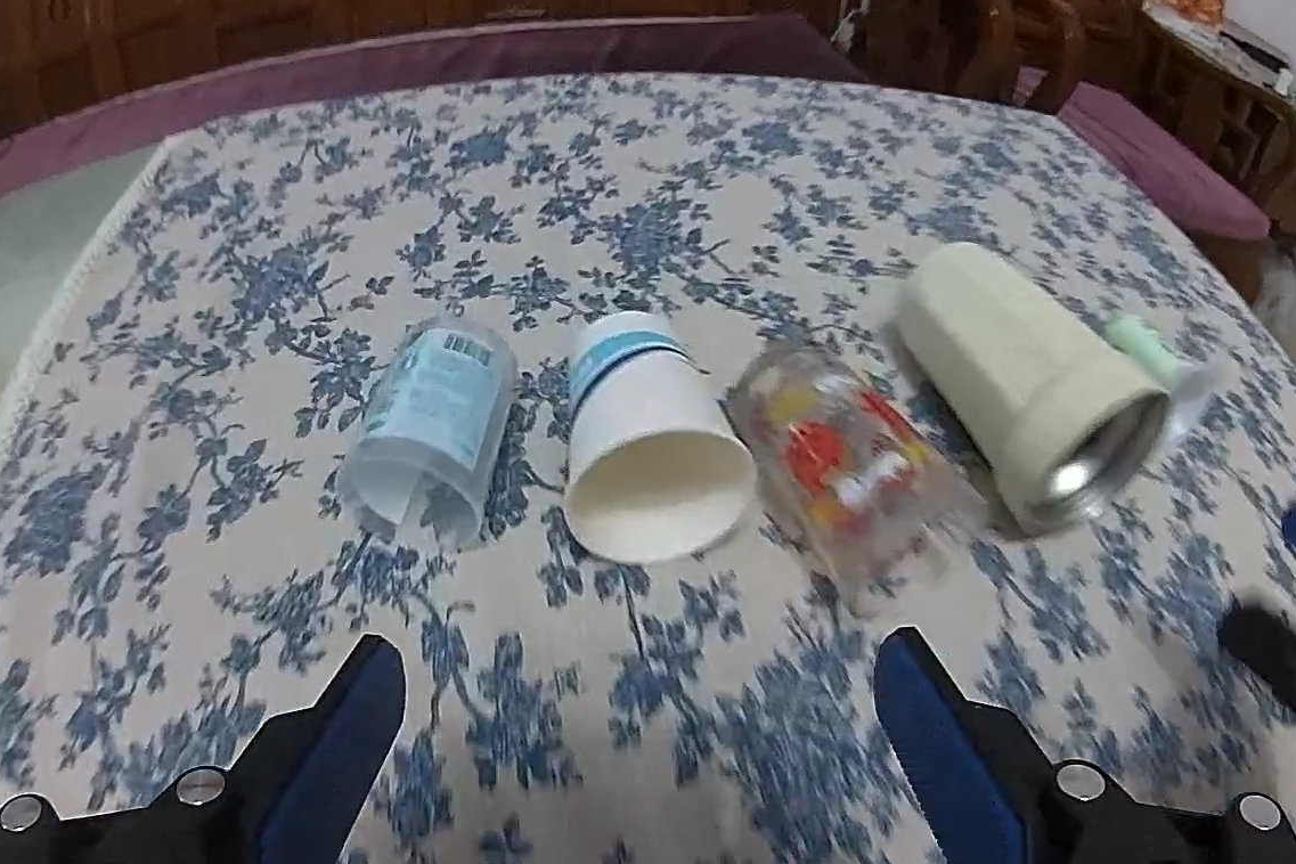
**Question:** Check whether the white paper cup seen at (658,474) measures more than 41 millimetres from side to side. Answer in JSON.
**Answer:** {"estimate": true}

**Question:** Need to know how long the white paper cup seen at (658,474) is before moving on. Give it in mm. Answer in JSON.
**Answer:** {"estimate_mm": 96}

